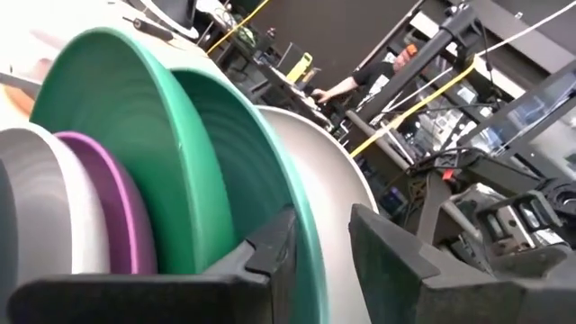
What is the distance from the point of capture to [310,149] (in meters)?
0.250

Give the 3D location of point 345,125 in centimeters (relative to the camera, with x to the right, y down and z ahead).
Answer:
(15.8, -11.4, 84.2)

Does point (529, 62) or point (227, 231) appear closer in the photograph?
point (227, 231)

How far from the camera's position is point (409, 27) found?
122.80 inches

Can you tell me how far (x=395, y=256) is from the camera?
6.6 centimetres

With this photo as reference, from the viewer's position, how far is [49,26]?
16.33 inches

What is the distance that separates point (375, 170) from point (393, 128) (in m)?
0.130

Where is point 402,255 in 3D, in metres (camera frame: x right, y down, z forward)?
(0.025, 0.020, 0.065)

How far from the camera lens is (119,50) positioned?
146mm

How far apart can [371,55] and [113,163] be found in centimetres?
343.6

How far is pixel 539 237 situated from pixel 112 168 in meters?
0.331

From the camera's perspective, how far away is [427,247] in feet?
0.226

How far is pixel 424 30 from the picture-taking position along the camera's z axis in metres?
3.042

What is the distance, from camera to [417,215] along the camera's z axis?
498mm

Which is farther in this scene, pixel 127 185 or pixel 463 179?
pixel 463 179

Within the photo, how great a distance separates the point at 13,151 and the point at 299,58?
2.179m

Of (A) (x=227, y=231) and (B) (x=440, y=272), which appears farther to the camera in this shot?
(A) (x=227, y=231)
